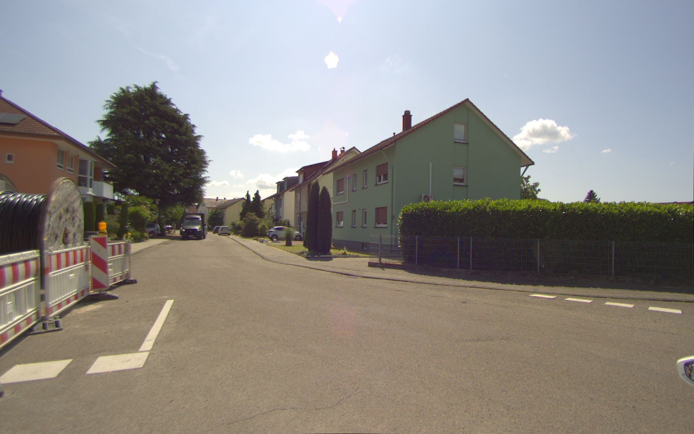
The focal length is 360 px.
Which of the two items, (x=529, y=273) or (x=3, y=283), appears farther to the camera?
(x=529, y=273)

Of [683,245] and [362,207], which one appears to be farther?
[362,207]

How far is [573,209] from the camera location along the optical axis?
11.8 metres

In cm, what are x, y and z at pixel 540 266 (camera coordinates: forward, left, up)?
(1204, -646, -150)

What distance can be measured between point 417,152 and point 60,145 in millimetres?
24736

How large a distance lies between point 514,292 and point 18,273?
9326 millimetres

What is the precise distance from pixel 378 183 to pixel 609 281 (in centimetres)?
1450

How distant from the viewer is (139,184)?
40.5m

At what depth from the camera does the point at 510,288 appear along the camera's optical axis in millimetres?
9661

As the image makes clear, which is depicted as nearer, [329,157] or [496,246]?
[496,246]

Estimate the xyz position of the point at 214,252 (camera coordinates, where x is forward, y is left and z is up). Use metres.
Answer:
(18.53, 7.06, -1.63)

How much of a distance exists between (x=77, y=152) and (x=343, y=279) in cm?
2836

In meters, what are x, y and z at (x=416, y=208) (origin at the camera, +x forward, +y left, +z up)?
(13.47, -2.54, 0.41)

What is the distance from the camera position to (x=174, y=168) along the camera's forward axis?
44075mm

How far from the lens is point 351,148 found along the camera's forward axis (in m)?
40.3

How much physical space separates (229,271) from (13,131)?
22.0 meters

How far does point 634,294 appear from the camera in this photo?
9.21 metres

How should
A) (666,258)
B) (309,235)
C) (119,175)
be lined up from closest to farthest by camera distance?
(666,258) < (309,235) < (119,175)

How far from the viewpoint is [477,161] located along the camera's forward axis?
2401 centimetres

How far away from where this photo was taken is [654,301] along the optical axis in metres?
7.94

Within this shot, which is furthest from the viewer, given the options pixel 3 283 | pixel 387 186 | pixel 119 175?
pixel 119 175

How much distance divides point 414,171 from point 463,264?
1067 cm

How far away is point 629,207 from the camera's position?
1140cm
